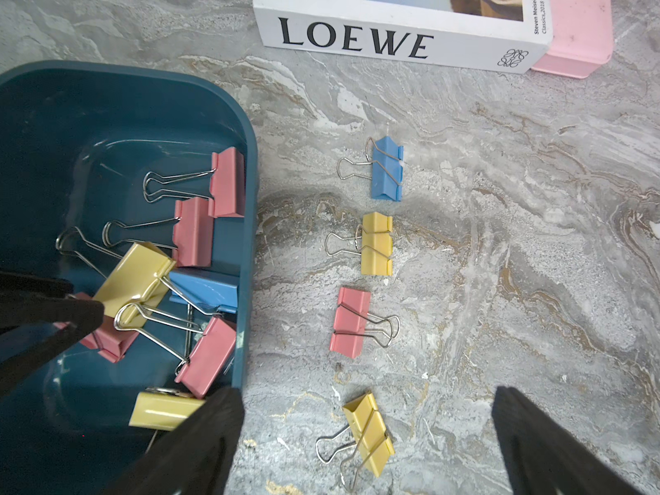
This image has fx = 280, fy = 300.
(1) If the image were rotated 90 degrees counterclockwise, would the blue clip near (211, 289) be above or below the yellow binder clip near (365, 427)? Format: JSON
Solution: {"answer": "below"}
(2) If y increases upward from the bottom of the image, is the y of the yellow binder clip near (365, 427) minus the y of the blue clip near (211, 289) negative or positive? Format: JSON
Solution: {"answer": "negative"}
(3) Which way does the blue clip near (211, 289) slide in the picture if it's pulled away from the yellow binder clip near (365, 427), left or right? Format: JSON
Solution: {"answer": "left"}
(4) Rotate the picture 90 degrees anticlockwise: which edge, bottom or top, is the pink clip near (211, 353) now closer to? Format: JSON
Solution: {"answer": "bottom"}
